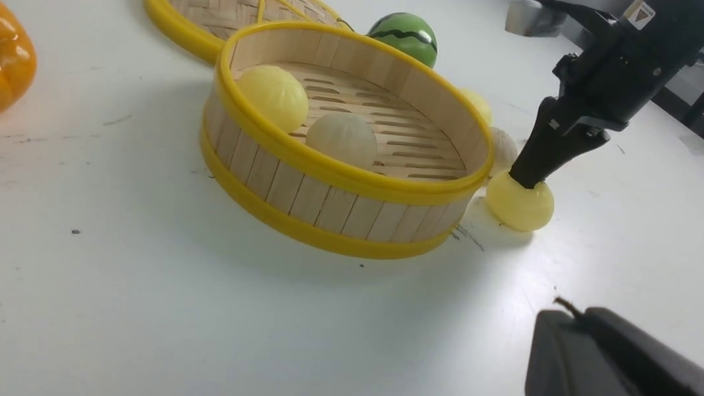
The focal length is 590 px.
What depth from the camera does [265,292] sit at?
35.3 cm

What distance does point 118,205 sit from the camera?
0.364 m

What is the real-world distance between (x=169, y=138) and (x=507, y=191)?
27.1cm

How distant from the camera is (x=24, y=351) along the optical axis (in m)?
0.273

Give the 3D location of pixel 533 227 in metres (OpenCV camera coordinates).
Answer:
(0.153, 0.025, 0.504)

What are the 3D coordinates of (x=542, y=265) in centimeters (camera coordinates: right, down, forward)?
(15.4, 5.4, 48.0)

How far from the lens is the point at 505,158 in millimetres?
540

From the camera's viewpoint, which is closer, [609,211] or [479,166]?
[479,166]

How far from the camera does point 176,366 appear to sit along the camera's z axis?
0.295 meters

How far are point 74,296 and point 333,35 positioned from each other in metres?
0.317

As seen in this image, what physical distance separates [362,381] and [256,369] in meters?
0.060

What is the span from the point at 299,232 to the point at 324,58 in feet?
0.658

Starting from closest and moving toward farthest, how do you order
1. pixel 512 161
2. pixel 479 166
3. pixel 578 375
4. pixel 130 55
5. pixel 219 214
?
pixel 578 375 < pixel 219 214 < pixel 479 166 < pixel 130 55 < pixel 512 161

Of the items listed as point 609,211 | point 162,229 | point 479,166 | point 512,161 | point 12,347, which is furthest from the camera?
point 609,211

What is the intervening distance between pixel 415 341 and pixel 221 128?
7.57 inches

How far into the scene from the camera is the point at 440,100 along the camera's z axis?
1.729 ft

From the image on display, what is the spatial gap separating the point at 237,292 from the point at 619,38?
304 mm

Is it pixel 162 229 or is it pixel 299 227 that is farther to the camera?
pixel 299 227

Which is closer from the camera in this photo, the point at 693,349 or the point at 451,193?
the point at 451,193

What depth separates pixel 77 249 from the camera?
327mm

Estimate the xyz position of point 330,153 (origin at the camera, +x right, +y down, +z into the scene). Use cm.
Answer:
(-1.5, -3.0, 40.2)

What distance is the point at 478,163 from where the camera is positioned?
0.463m

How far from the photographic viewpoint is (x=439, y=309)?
0.396 meters
